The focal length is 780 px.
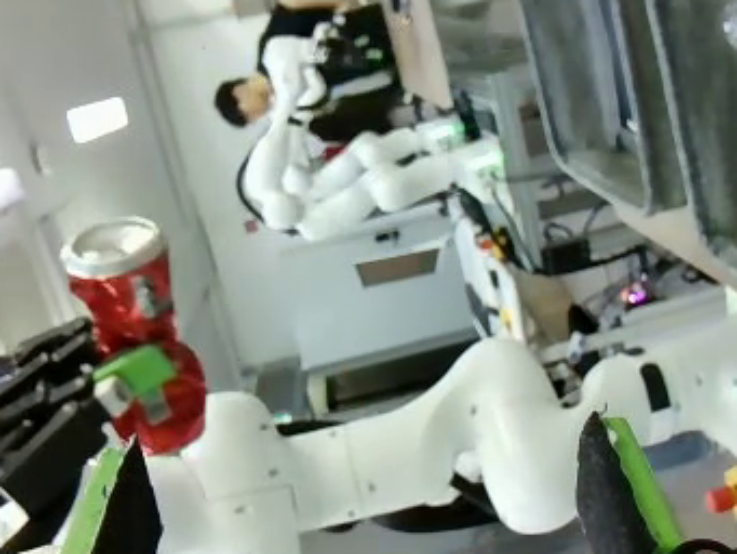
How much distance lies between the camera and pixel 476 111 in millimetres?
2334

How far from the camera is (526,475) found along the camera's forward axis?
0.789m

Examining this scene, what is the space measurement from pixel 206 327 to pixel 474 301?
3041mm

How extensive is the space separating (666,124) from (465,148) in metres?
1.762

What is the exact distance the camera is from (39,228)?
3288 mm

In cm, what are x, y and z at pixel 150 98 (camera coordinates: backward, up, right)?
(-549.5, 128.4, -157.7)

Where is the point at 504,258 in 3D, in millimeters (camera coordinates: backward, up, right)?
(-2454, 55, 425)

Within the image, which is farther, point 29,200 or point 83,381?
point 29,200

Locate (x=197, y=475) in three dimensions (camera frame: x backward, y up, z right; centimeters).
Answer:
(-79.1, -20.5, -17.5)

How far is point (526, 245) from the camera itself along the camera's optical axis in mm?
2323

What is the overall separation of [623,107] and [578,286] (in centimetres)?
189.6

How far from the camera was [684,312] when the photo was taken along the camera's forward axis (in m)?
2.507

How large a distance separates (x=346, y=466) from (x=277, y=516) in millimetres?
92

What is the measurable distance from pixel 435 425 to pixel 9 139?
2.929m

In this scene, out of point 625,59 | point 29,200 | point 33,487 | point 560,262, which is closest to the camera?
point 33,487

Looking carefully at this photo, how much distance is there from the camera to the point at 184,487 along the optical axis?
0.780 meters

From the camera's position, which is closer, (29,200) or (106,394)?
(106,394)

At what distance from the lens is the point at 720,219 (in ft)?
1.781

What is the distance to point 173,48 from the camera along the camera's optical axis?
5.583 metres

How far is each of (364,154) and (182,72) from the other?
12.126 ft

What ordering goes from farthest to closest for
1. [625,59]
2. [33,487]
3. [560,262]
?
1. [560,262]
2. [625,59]
3. [33,487]

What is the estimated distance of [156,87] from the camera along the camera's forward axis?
18.478 ft

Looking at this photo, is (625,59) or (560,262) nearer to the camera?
(625,59)
